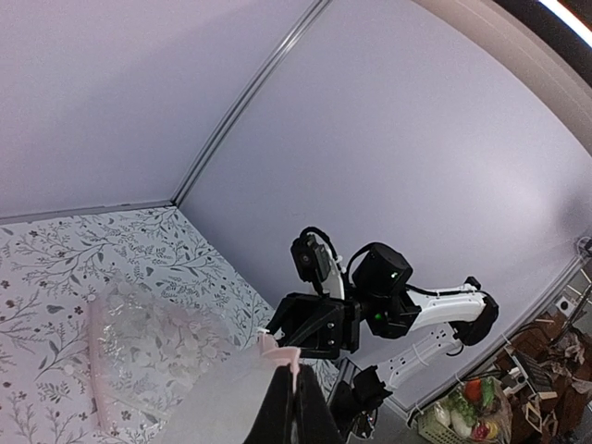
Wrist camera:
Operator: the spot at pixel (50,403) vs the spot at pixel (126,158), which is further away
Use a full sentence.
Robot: Of the spot at pixel (50,403) and the spot at pixel (126,158), the more remote from the camera is the spot at pixel (126,158).
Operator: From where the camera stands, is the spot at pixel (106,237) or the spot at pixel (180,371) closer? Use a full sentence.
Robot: Between the spot at pixel (106,237) and the spot at pixel (180,371), the lens is nearest to the spot at pixel (180,371).
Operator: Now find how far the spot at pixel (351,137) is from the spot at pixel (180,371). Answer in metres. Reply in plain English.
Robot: Straight-line distance, the spot at pixel (180,371) to the spot at pixel (351,137): 0.688 metres.
